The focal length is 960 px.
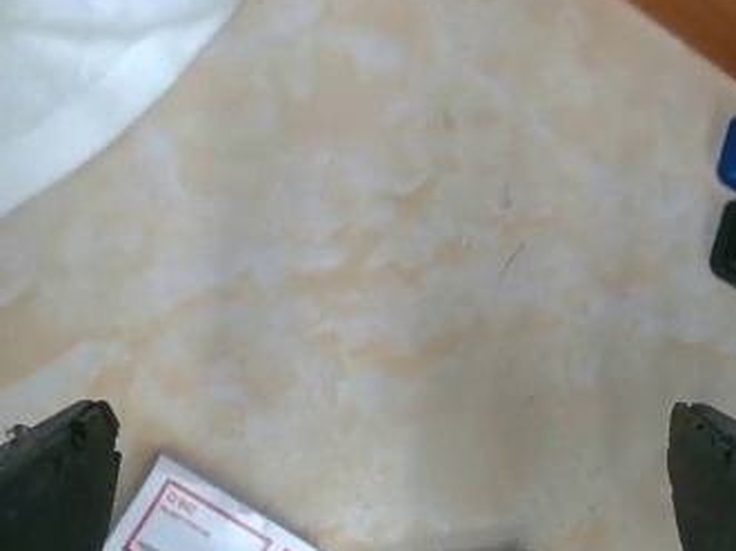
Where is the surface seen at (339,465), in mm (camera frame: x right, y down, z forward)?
(-10, 69, 344)

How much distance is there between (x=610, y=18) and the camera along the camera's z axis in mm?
405

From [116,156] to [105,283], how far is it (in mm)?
43

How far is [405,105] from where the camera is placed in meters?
0.365

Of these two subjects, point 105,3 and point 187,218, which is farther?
point 187,218

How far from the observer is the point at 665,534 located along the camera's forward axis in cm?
39.6

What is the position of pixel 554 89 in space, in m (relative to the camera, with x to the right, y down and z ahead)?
(0.076, -0.075, 0.391)

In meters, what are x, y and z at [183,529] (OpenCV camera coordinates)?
(-0.060, 0.082, 0.309)

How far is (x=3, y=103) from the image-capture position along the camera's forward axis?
0.989 feet

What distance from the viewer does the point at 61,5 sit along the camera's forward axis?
298 mm

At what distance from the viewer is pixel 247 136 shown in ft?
1.120

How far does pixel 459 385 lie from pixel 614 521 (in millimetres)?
91

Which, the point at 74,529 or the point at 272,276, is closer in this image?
the point at 74,529

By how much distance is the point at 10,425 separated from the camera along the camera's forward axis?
30.4cm

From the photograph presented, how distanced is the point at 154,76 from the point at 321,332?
0.344ft

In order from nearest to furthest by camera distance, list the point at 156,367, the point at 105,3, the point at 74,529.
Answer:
the point at 74,529, the point at 105,3, the point at 156,367

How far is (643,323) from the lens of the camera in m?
0.399

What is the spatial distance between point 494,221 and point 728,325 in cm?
12.3

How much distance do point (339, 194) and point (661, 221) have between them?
146 mm

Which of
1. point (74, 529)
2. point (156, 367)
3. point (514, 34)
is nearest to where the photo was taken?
point (74, 529)

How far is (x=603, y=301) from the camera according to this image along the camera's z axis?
0.392m

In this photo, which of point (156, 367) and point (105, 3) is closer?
point (105, 3)

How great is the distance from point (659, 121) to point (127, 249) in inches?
9.05
